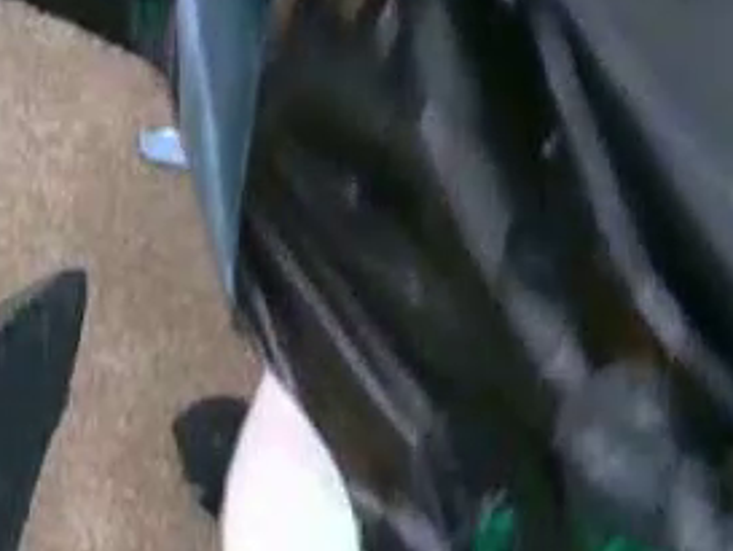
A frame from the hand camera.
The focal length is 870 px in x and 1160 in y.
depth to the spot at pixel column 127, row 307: 0.520 meters
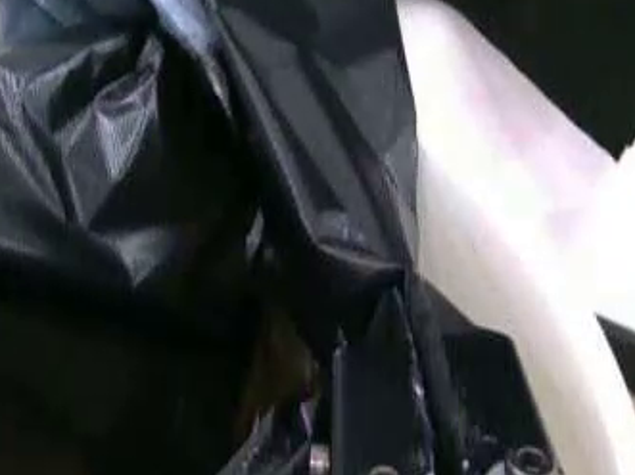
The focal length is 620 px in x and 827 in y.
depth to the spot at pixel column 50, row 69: 0.202 meters
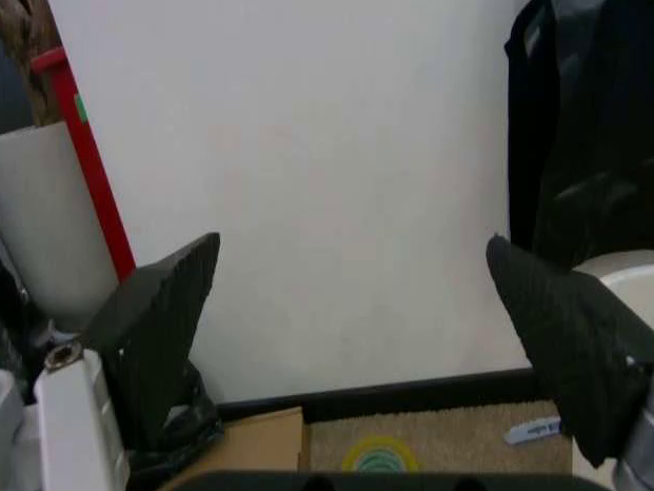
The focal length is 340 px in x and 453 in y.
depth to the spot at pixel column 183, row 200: 0.556 meters
